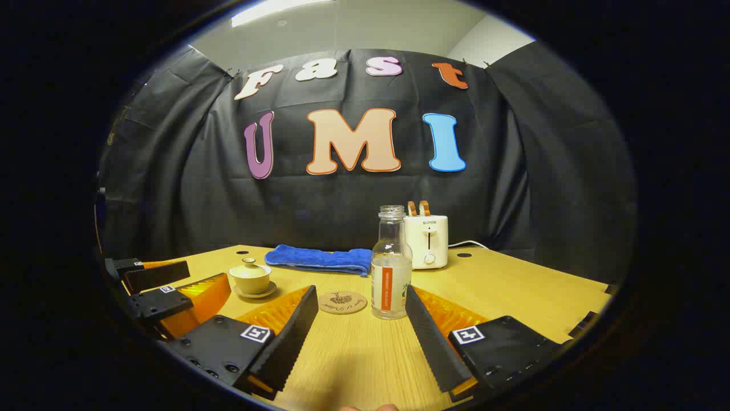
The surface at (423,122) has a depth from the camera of 0.715m.
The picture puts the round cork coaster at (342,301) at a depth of 0.316m.
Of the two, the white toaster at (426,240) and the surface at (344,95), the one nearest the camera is the white toaster at (426,240).
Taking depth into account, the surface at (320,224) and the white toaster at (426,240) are 0.437m apart.
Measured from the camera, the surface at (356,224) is 0.735m away.
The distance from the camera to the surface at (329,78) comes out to 0.690m.
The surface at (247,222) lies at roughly 0.675m from the camera.
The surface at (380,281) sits 0.253m from the camera.
